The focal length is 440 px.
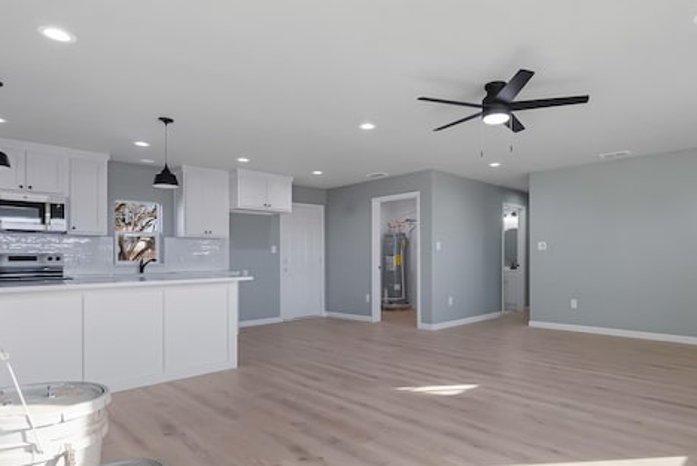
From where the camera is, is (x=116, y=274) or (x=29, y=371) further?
(x=116, y=274)

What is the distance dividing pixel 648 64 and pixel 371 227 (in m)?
5.21

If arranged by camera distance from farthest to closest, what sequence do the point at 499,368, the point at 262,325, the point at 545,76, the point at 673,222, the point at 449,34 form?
the point at 262,325, the point at 673,222, the point at 499,368, the point at 545,76, the point at 449,34

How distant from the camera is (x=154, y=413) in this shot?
11.2 feet

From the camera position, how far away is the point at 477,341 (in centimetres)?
572

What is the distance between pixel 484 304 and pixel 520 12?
6021mm

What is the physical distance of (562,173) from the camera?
6.63m

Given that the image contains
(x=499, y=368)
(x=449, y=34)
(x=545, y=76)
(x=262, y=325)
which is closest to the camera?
(x=449, y=34)

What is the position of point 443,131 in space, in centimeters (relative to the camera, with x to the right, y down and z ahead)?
(104, -109, 478)

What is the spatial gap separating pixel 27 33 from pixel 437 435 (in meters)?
3.55

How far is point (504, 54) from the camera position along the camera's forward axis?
9.62 ft

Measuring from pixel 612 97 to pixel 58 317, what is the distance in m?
4.91

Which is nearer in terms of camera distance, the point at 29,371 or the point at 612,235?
the point at 29,371

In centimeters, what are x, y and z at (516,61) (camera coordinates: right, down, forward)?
(117, -118, 303)

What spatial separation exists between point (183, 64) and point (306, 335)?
4.21 metres

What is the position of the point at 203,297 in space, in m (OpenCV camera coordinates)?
(-1.42, 0.65, 4.55)

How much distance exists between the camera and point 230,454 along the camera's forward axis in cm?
266

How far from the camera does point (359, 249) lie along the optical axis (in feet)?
26.2

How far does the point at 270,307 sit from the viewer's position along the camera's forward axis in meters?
7.85

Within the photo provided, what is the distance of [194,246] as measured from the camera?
6.98 meters

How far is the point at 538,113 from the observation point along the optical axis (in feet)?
13.5

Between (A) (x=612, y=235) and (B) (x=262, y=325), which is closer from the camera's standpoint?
(A) (x=612, y=235)

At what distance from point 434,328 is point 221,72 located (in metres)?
4.80
